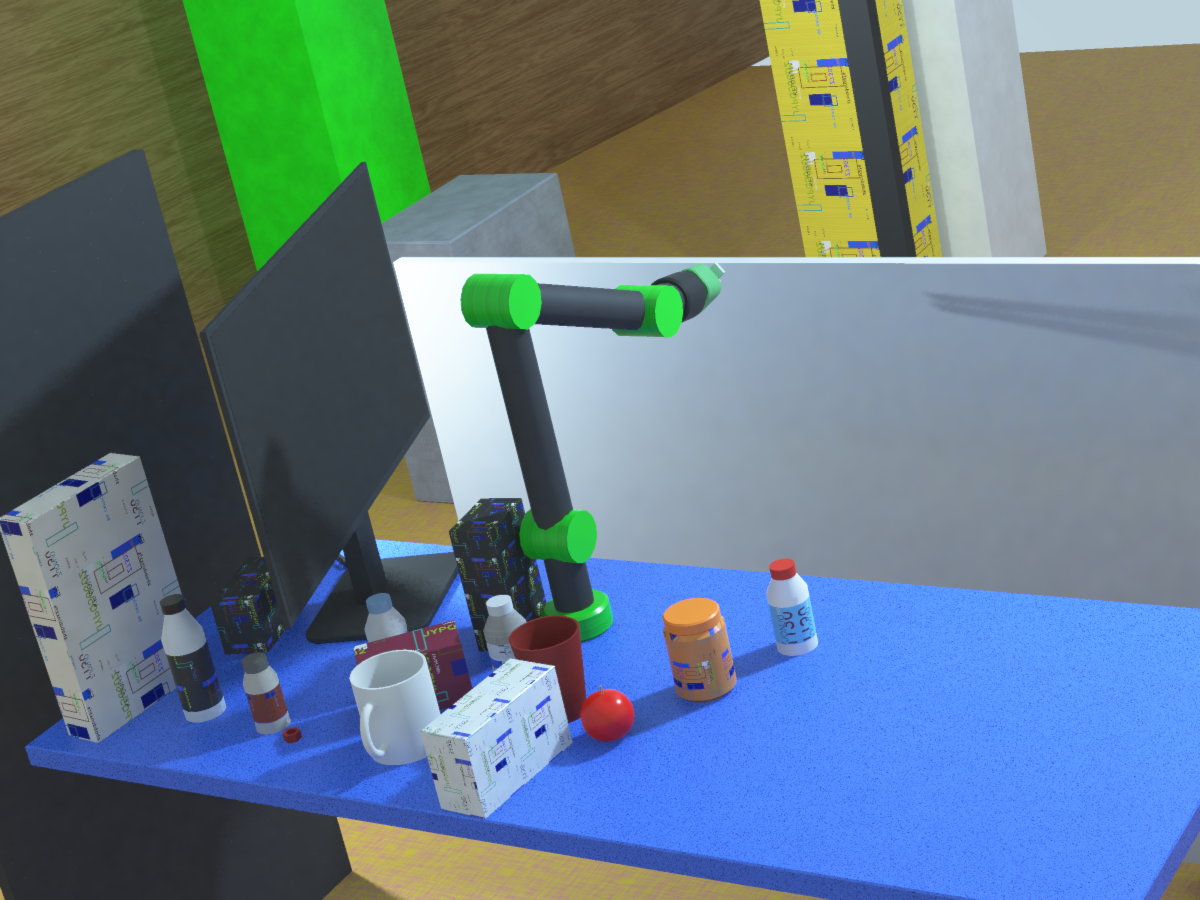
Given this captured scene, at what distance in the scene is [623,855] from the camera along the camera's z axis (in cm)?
246.0

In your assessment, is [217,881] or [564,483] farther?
[217,881]

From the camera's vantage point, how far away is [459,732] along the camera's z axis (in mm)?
2530

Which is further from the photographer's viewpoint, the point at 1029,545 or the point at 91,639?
the point at 1029,545

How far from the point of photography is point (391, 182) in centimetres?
589.0

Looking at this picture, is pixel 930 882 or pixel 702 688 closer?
pixel 930 882

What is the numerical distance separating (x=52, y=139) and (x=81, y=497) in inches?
123.94

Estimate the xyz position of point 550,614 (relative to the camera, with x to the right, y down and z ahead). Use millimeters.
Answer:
(-61, 203, 2896)

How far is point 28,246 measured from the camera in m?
3.06

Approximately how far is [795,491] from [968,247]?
2.13 metres

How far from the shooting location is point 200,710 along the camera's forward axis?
9.493 feet

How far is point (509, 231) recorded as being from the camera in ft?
15.66

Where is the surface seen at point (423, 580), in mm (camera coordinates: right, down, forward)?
(-235, 173, 3122)

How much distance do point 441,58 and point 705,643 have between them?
14.215 feet

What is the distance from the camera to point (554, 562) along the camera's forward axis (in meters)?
2.86

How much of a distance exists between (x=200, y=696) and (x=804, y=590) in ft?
2.49

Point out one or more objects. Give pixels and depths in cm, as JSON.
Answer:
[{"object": "bottle", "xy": [190, 662], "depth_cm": 286.9}]

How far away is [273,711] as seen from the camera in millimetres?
2825
